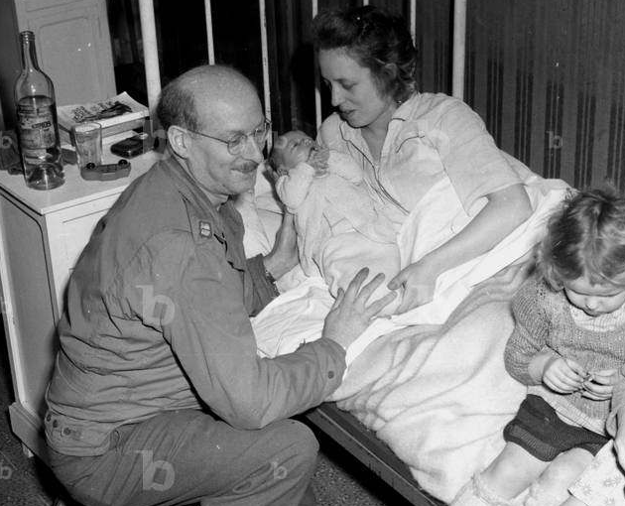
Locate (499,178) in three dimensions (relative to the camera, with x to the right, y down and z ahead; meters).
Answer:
(0.41, -0.16, 2.60)

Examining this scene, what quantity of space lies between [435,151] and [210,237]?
689 mm

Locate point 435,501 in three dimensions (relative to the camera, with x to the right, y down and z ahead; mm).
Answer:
(234, 474, 2232)

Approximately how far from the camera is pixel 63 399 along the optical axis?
2.33 metres

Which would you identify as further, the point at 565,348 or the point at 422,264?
the point at 422,264

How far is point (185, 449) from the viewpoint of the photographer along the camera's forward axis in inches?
89.7

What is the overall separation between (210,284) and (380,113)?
0.77 metres

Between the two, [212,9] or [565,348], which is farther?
[212,9]

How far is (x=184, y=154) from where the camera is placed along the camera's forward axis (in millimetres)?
2283

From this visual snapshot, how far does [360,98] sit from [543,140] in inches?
36.8

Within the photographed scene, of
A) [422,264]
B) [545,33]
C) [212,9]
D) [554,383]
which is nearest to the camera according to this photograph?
[554,383]

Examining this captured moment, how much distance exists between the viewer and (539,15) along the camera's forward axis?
3.32 metres

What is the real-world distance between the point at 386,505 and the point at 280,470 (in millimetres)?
536

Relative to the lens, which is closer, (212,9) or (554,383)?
(554,383)

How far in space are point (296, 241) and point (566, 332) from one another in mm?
843

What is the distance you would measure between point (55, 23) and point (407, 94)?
2.26 meters

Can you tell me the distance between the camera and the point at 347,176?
2749 mm

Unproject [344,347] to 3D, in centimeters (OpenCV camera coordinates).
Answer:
(6, 19, 234)

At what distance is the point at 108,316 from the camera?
222 centimetres

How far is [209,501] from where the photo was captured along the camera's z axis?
7.57 ft

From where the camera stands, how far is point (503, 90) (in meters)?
3.52

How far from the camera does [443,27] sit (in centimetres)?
366

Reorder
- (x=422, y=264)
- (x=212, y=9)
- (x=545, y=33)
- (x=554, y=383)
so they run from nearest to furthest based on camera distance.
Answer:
1. (x=554, y=383)
2. (x=422, y=264)
3. (x=545, y=33)
4. (x=212, y=9)
